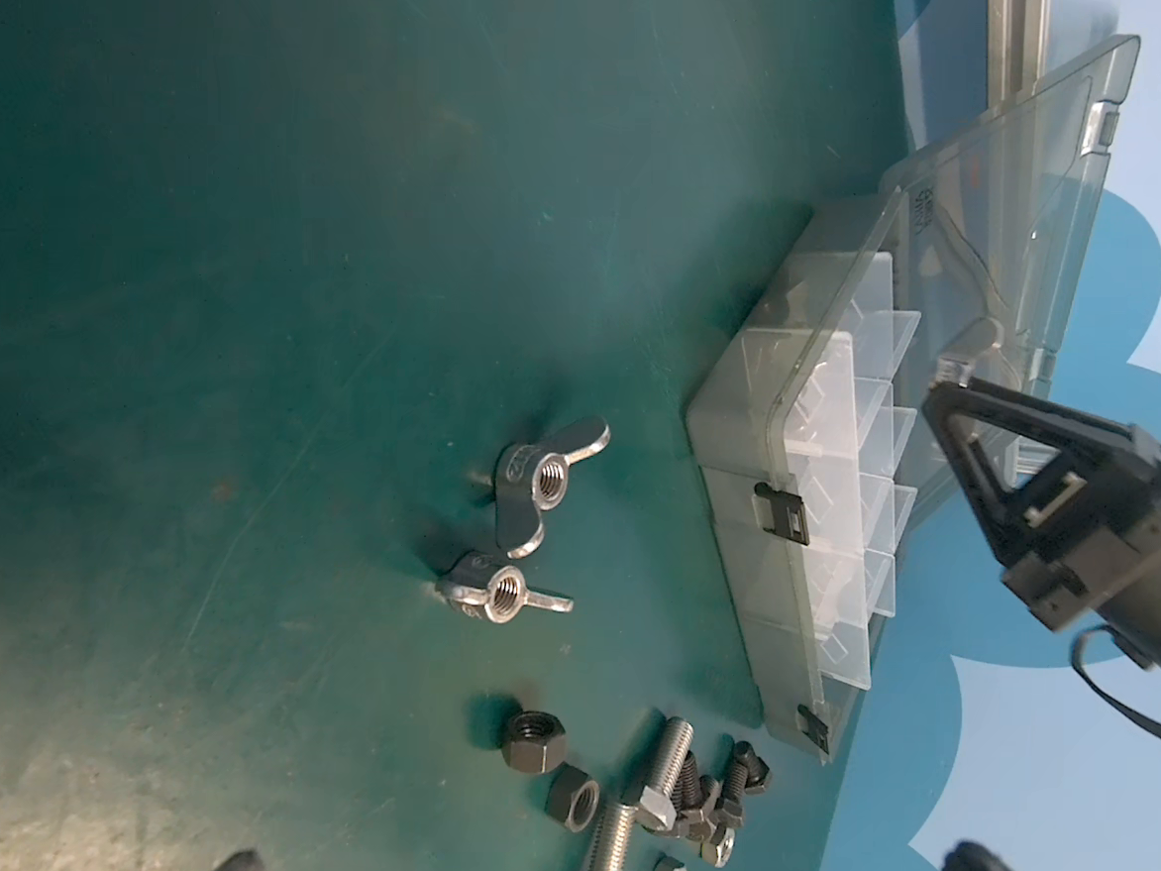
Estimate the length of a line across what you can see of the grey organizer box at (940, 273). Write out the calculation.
Physical span ≈ 37.2 cm
Edge pixels: (738, 620), (1061, 69)
Span in the image = √((1061 - 738)² + (620 - 69)²) = 639 px
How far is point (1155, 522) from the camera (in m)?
0.26
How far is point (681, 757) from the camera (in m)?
0.33
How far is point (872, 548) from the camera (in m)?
0.46
